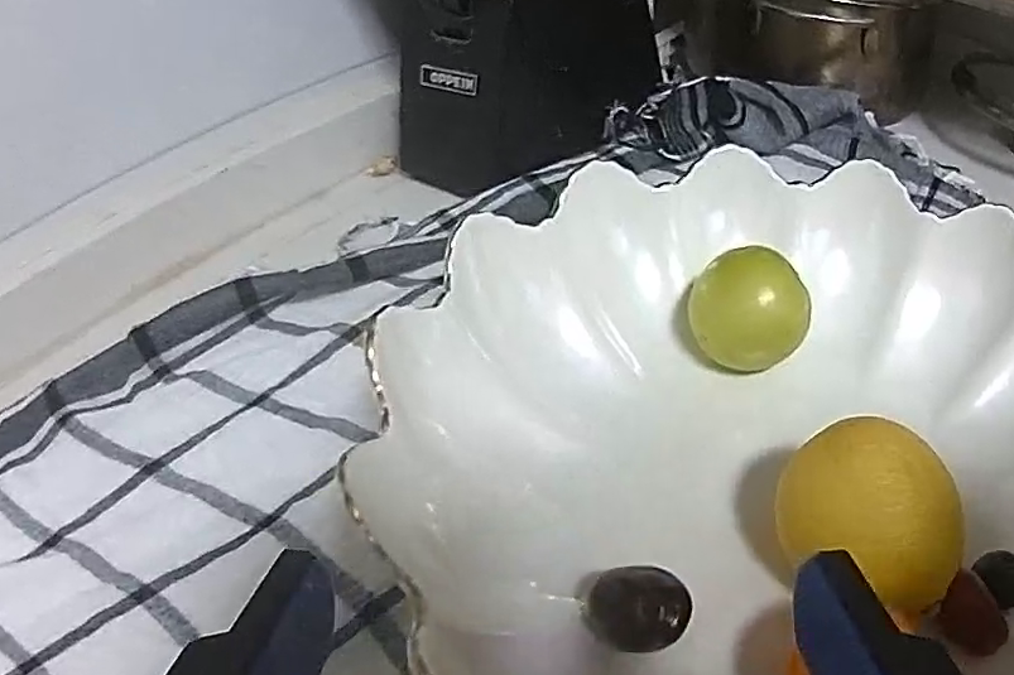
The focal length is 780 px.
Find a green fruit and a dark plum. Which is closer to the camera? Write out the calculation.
Green fruit: pixel (748, 308), depth ≈ 28.6 cm
Dark plum: pixel (638, 608), depth ≈ 20.7 cm
Compare the depths: 20.7 < 28.6
Answer: dark plum
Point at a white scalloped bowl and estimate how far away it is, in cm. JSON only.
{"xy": [522, 410], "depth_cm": 28.0}
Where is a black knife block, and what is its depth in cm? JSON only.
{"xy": [522, 6], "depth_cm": 36.4}
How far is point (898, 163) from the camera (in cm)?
43.5
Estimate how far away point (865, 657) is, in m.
0.084
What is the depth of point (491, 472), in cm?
25.7
